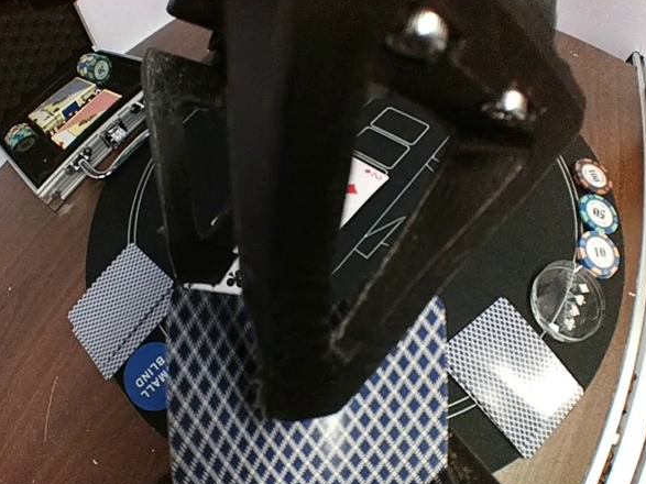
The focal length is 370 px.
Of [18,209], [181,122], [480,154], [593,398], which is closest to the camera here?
[480,154]

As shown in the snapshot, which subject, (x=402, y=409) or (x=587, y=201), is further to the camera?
(x=587, y=201)

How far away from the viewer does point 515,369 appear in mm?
207

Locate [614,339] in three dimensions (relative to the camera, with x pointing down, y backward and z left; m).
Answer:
(0.071, -0.208, -0.214)

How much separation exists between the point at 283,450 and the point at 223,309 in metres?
0.029

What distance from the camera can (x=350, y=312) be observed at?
64 mm

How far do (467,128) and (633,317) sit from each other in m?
0.279

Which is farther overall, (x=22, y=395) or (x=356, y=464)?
(x=22, y=395)

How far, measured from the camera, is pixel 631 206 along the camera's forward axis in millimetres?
262

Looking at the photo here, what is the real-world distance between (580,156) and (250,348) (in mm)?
359

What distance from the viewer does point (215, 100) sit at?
0.366 ft

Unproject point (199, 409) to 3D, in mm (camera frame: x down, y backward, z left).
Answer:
(31, -61, 23)

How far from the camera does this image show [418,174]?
293 millimetres

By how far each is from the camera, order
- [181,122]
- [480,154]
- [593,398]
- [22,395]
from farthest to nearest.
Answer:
[22,395]
[593,398]
[181,122]
[480,154]

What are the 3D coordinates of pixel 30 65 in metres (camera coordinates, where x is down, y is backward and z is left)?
(-0.241, -0.356, 0.398)

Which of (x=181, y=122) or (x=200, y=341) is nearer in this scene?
(x=200, y=341)

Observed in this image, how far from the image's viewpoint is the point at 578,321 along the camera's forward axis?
21.3cm

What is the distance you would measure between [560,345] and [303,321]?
0.775 feet

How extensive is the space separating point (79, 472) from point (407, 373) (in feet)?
0.878

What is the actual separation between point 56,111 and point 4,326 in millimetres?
272

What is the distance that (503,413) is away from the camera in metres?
0.193

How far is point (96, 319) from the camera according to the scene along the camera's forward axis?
25.0cm

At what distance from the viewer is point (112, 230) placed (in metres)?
0.292
